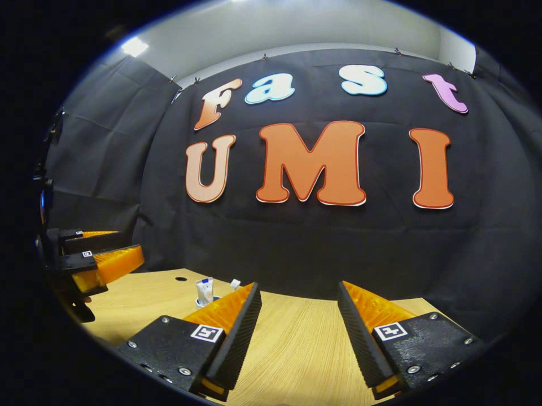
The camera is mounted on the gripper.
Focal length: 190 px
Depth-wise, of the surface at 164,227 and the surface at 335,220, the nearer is the surface at 335,220.
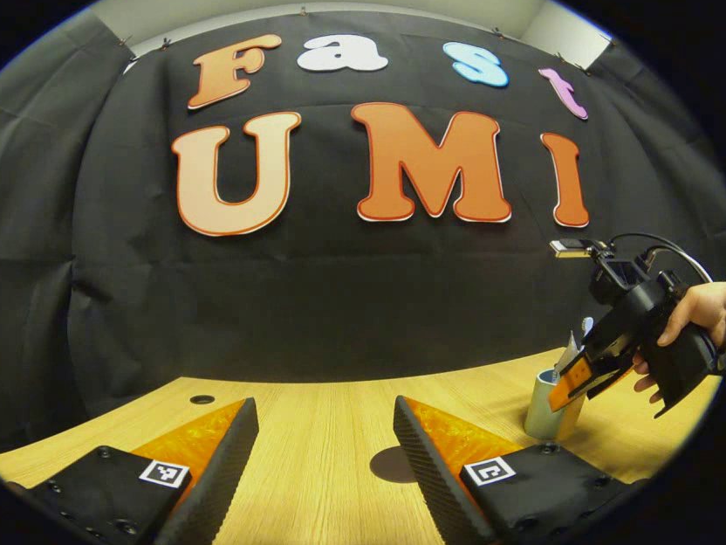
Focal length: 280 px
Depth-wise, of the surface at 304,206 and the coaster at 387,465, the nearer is the coaster at 387,465.
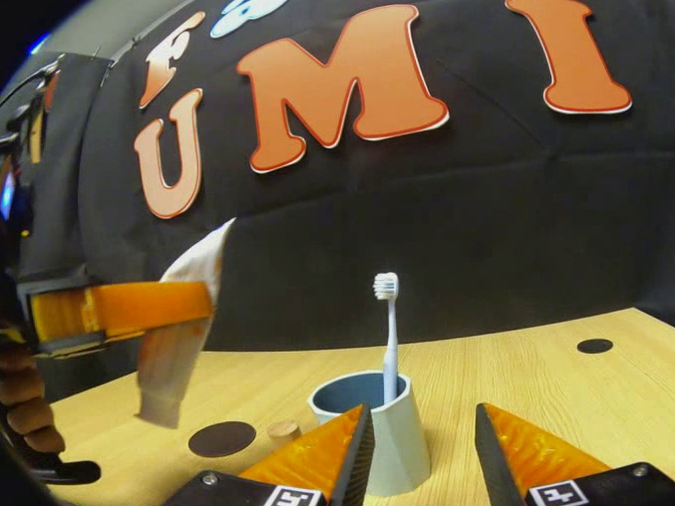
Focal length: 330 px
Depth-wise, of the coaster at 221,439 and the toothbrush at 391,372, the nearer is the toothbrush.
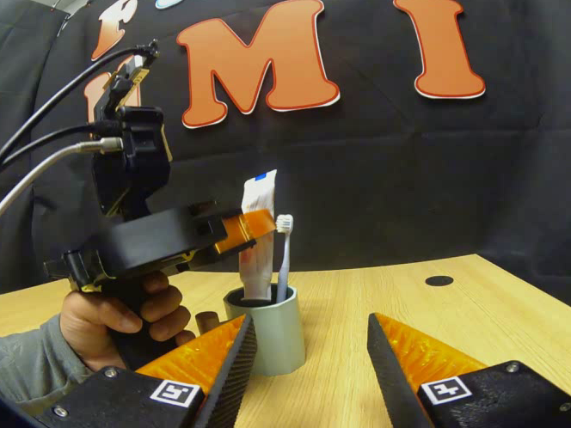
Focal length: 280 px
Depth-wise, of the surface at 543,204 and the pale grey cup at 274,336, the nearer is the pale grey cup at 274,336.
